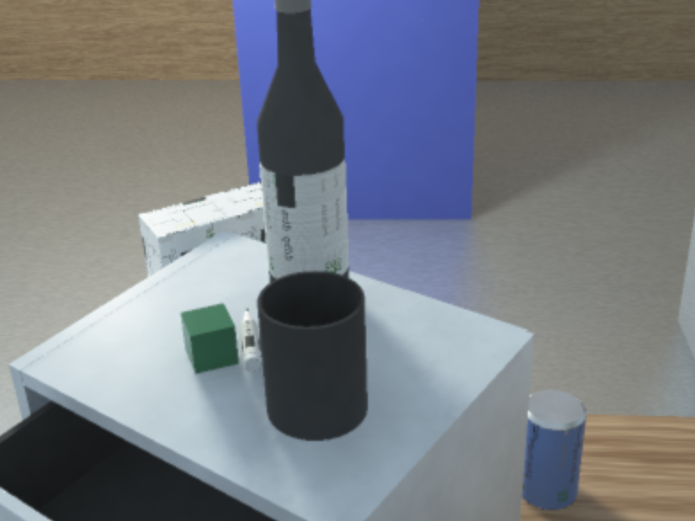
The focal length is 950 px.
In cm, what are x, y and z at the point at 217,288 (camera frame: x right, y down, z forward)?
(-12.9, 2.8, 94.2)

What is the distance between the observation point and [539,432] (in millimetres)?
1029

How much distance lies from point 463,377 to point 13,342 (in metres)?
2.005

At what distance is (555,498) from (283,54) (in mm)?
586

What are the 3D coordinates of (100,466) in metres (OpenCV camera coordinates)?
(-0.241, 0.201, 0.922)

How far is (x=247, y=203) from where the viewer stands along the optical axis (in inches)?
42.48

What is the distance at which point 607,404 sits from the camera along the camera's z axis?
89.08 inches

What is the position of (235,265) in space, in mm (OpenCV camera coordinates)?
(-116, 6, 981)

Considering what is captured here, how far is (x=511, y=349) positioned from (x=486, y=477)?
11.7 centimetres

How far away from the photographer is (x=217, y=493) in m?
0.888

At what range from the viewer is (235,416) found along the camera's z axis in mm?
771

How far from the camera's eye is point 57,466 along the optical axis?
87.9cm

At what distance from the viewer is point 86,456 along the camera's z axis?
90.8cm

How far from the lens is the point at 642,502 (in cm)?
109.0

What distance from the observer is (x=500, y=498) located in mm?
905
